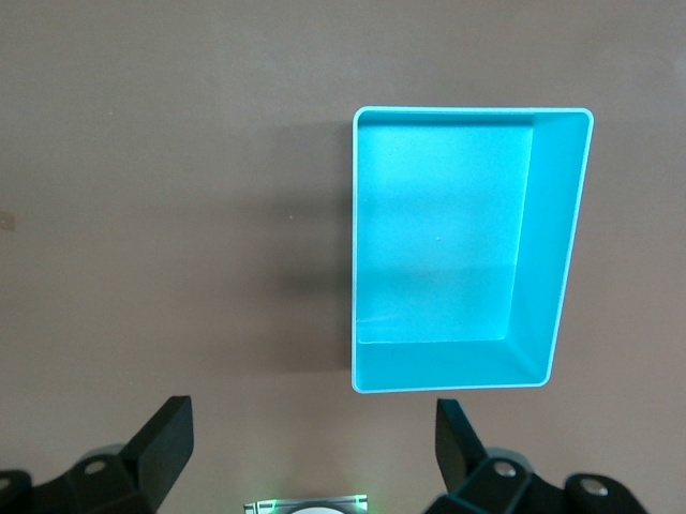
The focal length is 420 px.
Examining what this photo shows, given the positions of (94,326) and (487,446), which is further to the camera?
(487,446)

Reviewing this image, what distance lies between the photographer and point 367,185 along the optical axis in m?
0.517

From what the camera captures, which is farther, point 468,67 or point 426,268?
point 426,268

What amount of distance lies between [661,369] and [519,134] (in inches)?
17.29

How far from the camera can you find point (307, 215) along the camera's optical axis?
0.525m

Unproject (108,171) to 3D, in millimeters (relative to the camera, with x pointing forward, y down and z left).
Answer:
(494, -104, 284)

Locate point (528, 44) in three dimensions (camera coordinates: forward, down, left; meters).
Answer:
(0.480, -0.251, -0.214)

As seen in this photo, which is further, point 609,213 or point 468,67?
point 609,213

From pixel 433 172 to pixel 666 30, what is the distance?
0.314 meters

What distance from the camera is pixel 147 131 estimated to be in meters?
0.483

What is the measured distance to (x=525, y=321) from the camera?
1.778ft

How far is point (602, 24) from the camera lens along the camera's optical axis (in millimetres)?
478

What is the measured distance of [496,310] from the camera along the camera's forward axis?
0.580 metres

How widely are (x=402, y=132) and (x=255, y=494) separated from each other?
1.932ft

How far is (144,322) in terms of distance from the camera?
55.4 centimetres

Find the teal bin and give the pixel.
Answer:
(551, 245)

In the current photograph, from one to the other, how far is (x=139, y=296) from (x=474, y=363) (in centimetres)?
44.7

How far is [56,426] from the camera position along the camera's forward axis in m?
0.595
